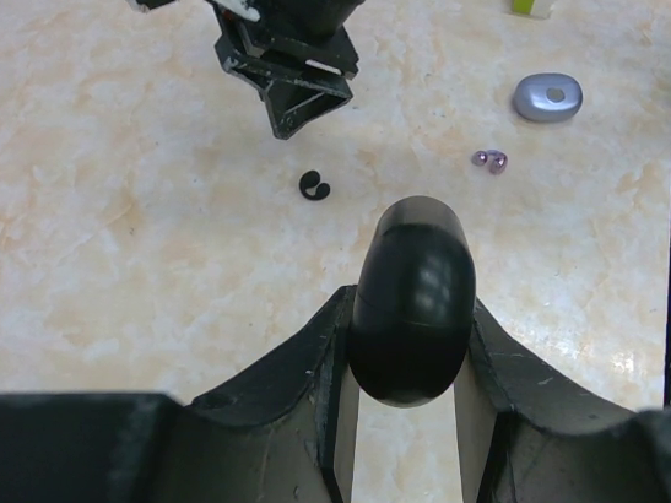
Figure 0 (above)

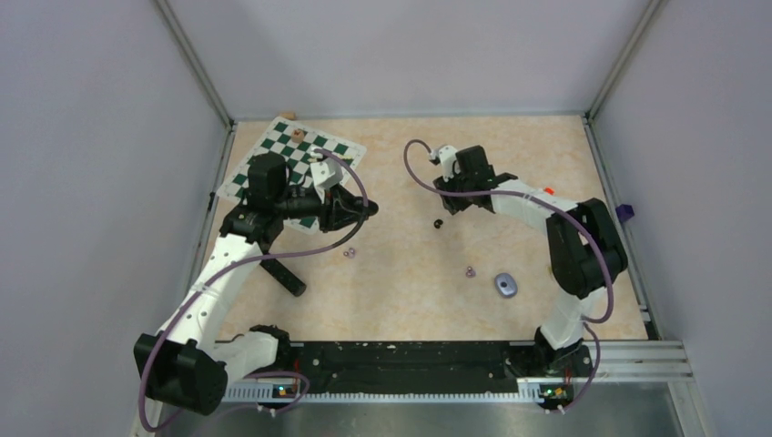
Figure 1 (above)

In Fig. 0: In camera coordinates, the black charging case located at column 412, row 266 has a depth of 10.1cm.
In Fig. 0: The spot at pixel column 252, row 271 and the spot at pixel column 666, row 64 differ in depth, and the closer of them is the spot at pixel column 252, row 271.
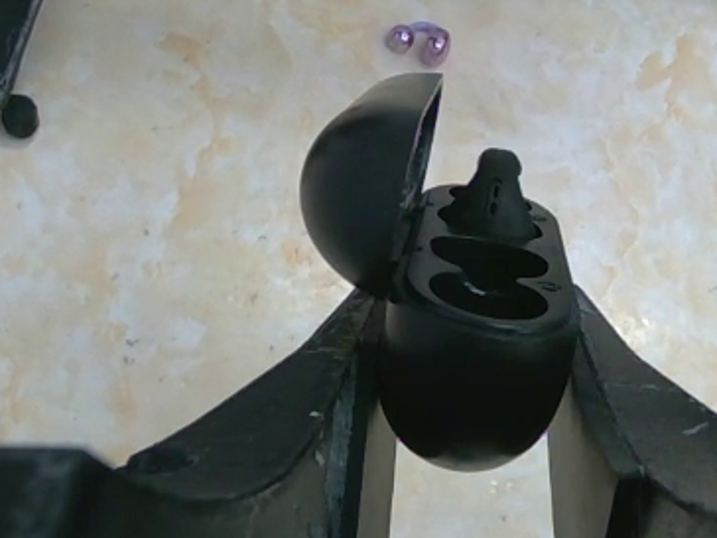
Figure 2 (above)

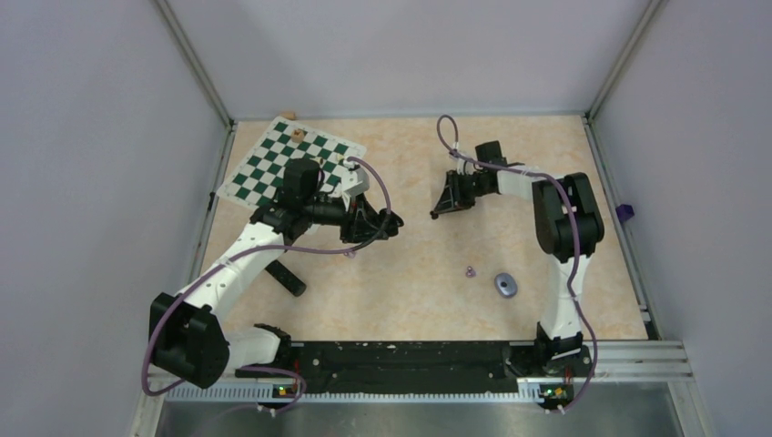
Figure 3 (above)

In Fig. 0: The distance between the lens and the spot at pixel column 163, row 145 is 49.0cm.
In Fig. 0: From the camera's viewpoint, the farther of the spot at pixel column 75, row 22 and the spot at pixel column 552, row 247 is the spot at pixel column 75, row 22.
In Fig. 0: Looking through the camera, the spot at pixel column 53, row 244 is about 45.3cm away.
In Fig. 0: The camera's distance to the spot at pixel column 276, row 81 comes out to 36.5cm.
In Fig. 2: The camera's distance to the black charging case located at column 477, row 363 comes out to 9.6cm.
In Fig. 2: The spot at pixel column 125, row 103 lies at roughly 38.5cm from the camera.
